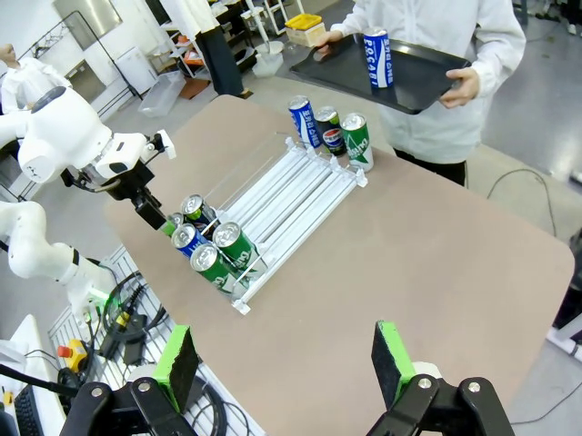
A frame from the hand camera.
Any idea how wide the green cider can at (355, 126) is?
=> 1.9 inches
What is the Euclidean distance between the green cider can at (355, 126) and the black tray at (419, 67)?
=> 8.1 inches
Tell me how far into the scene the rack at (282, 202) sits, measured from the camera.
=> 28.8 inches
